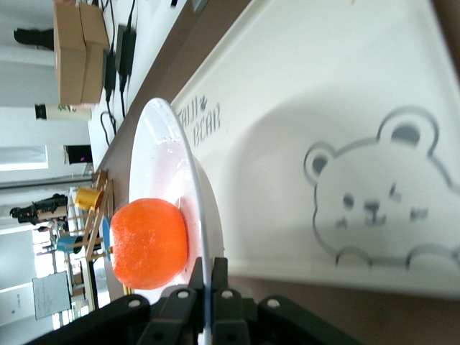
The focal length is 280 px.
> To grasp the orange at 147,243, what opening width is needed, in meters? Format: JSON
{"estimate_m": 0.059}
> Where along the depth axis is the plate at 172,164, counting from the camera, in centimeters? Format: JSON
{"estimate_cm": 22.6}
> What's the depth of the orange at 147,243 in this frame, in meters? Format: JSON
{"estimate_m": 0.198}
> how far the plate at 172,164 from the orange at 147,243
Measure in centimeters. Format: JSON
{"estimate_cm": 6.4}
